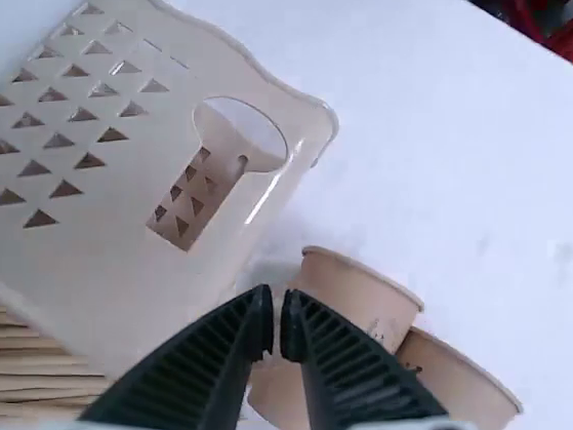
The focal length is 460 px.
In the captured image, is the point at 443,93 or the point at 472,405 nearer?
the point at 472,405

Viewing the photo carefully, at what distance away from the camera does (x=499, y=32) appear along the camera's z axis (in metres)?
0.398

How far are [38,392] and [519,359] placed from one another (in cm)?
30.0

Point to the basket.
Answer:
[111,152]

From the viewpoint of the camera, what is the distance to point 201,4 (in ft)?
1.082

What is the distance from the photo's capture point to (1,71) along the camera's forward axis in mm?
281

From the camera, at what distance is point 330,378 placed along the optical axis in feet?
0.317

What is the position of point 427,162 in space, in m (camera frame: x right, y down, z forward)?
(0.105, -0.039, 0.343)

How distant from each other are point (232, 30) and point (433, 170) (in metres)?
0.177

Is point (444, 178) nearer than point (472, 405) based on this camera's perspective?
No

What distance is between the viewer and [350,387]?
0.305 ft

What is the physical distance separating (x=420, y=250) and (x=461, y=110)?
0.124 m

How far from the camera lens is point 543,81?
1.298ft

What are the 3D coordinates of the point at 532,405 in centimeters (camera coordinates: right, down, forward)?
(16.8, 13.0, 31.1)

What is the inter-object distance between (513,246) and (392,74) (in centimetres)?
15.9

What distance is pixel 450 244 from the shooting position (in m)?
0.328

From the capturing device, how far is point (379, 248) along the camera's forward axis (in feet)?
1.027

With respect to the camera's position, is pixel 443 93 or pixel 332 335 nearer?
pixel 332 335
